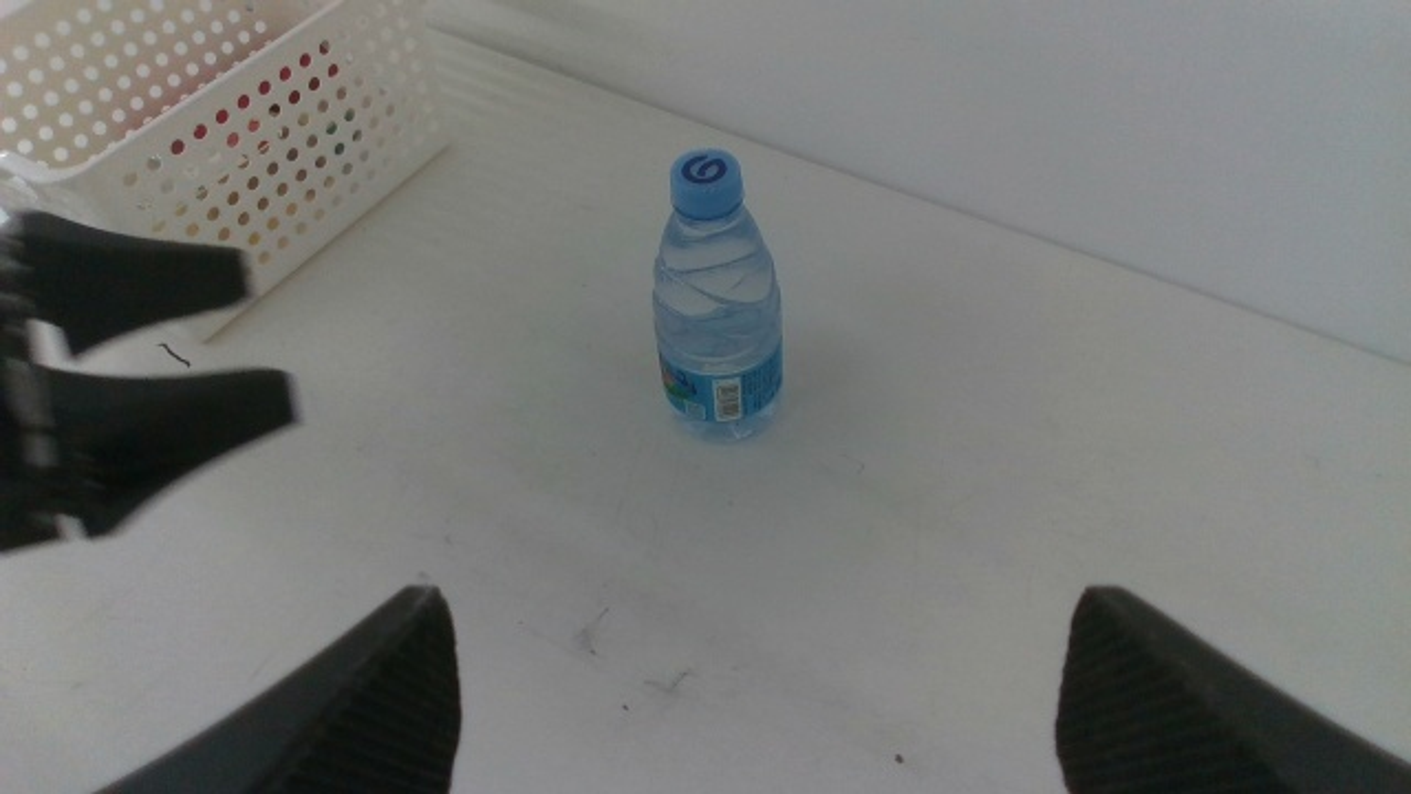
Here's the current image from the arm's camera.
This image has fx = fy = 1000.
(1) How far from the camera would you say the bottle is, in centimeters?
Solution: Around 45.8 cm
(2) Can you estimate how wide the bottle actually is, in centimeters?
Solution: Around 6.0 cm
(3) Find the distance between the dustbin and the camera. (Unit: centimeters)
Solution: Around 60.7 cm
